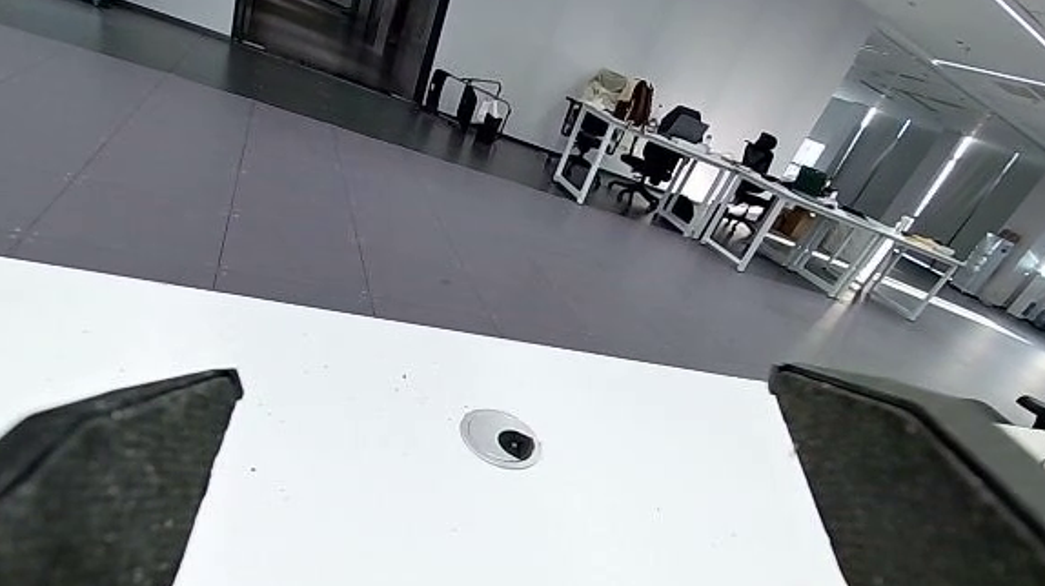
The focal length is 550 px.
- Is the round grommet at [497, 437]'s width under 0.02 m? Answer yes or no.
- no
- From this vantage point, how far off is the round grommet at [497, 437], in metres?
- 0.384 m
